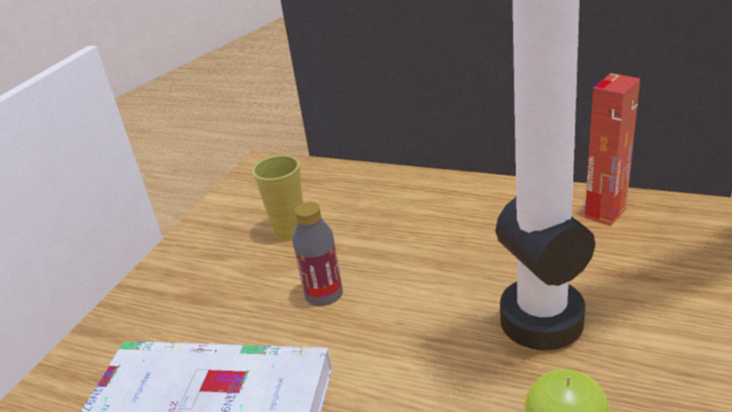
Depth of the box at (x=610, y=147) from the viewer? Use centimetres. Digits only. 88.2
What's the depth to the bottle at (x=316, y=257)? Use centimetres. Digits only. 83.2
Which object lies further away from the lens, the surface at (x=512, y=273) or the surface at (x=253, y=210)? surface at (x=253, y=210)
Does the cup at (x=280, y=192) sit beyond the 200 cm mark from the camera? Return a boolean. false
The surface at (x=289, y=200) is how far from the camera? Use centimetres. Digits only. 95.9
Quick one: depth of the surface at (x=304, y=107)? Use centimetres. Digits only. 142.0
Say the depth of the surface at (x=514, y=21). Use centimetres. Digits only. 60.7
